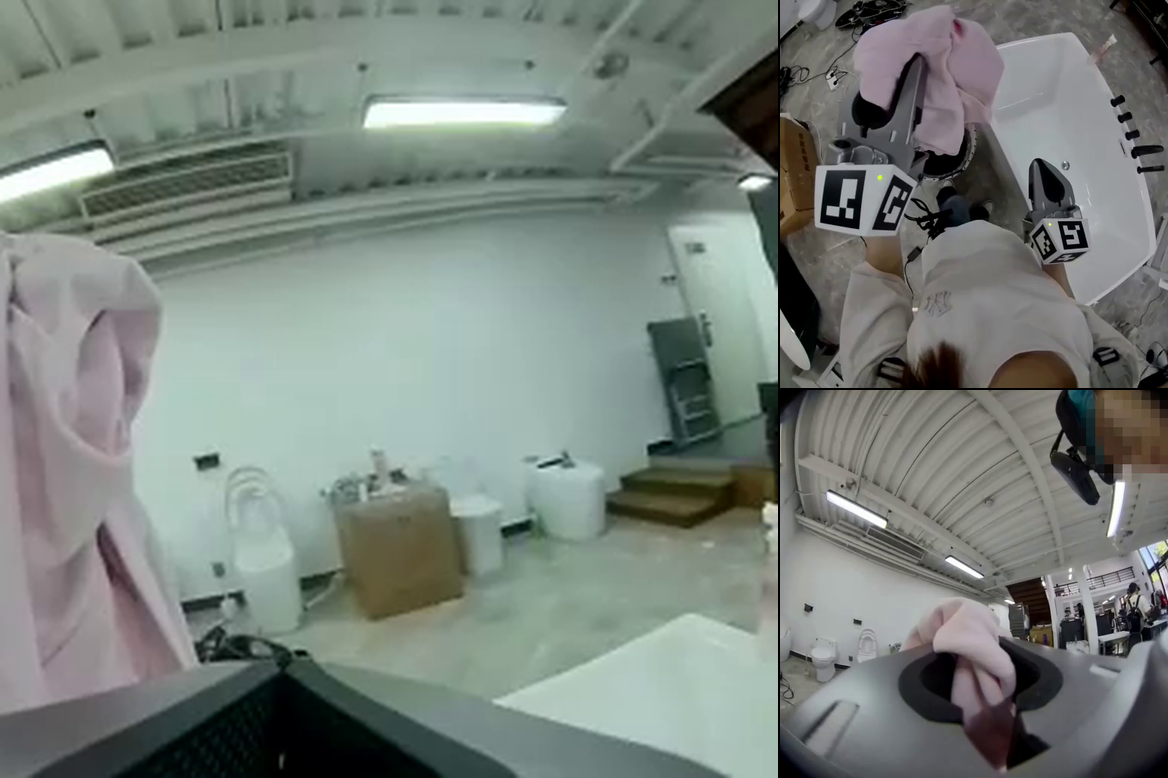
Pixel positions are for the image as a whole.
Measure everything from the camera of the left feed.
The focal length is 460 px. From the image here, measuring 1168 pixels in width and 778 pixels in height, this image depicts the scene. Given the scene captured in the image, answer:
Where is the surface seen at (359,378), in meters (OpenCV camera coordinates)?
(-0.201, -0.079, 3.279)

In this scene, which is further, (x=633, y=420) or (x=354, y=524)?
(x=633, y=420)

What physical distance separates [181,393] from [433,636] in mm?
2220

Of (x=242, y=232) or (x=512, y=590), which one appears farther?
(x=242, y=232)

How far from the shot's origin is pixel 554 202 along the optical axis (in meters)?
3.77

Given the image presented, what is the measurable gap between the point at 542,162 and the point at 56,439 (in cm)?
415.8

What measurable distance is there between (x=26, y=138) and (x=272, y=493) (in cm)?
249.2

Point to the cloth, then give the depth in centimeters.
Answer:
(32, 484), 18.0 centimeters

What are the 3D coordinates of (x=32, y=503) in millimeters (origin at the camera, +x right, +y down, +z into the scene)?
(-176, 55, 180)

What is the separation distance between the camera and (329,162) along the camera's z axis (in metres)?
3.02

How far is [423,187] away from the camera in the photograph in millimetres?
3130

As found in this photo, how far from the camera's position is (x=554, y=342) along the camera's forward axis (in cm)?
373.9

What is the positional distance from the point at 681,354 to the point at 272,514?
368.1 centimetres

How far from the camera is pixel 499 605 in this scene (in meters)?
2.28

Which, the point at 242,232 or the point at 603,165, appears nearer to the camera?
the point at 242,232

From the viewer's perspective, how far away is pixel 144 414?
285.1cm

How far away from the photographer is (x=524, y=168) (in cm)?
369.0

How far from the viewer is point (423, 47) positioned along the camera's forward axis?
6.248 feet
